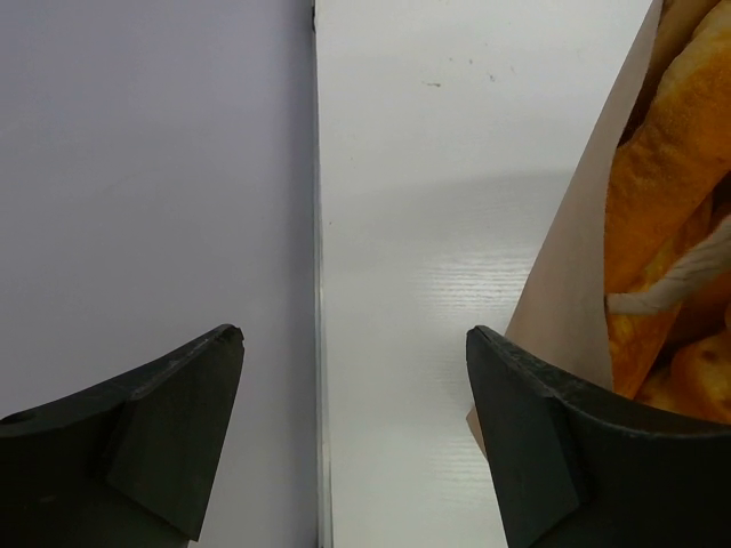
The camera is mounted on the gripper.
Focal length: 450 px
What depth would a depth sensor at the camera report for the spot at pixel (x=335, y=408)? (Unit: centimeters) 44.7
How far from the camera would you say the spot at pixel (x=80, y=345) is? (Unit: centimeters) 23.8
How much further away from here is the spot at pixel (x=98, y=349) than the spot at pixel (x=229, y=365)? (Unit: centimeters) 11.4
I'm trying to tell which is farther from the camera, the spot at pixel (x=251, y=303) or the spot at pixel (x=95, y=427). spot at pixel (x=251, y=303)
